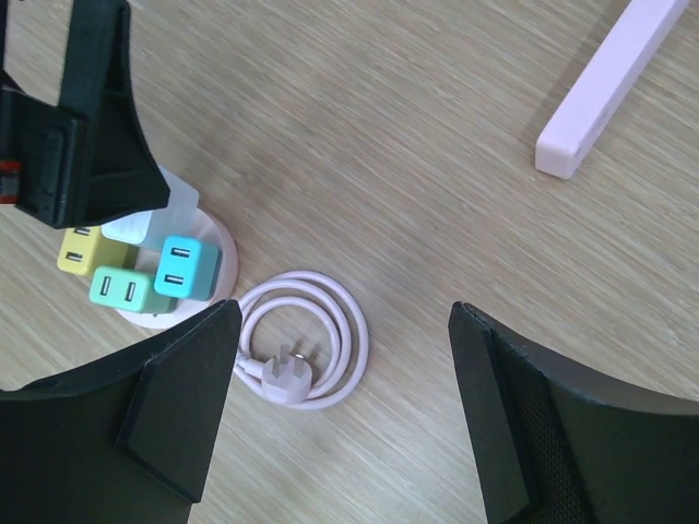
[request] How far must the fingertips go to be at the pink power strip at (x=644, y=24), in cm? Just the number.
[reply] 31.6
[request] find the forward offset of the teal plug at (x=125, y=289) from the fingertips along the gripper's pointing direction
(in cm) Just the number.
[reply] 8.0
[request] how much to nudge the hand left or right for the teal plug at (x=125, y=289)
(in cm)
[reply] 14.4 left
